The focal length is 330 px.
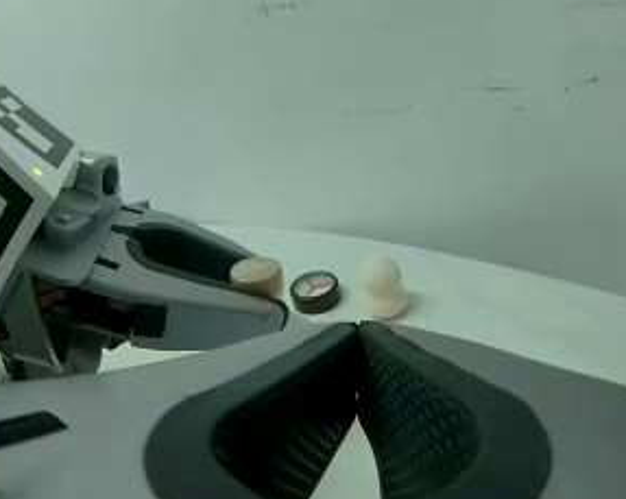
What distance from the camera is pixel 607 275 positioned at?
13.43 inches

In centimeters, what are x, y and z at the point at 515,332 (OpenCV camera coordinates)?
(16.8, 7.8, 25.4)

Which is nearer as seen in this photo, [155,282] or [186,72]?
[155,282]

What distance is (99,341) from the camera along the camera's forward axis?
0.169 meters

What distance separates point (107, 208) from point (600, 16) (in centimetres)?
46.9

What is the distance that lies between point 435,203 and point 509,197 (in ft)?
0.301

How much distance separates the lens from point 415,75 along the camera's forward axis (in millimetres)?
324

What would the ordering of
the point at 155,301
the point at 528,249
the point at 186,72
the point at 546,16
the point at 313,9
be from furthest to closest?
1. the point at 186,72
2. the point at 528,249
3. the point at 313,9
4. the point at 546,16
5. the point at 155,301

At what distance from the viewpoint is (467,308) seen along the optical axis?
0.292m

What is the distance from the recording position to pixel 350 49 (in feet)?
1.110

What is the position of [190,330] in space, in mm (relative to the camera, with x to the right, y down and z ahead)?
(-59, 40, 162)

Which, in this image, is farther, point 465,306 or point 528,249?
point 528,249

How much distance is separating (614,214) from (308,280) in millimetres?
371

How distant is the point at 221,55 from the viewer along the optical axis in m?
0.413

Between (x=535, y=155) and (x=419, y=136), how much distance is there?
0.456 feet

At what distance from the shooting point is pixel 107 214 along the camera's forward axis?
0.180 m

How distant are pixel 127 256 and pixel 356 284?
0.794 ft

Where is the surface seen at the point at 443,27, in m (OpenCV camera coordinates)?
(0.140, -0.238, 0.284)

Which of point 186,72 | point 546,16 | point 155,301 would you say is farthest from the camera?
point 186,72

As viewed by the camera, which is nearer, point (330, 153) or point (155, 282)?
point (155, 282)

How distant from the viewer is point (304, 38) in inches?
13.92

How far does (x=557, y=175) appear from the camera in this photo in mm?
312

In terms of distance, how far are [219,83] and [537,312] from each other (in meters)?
0.488
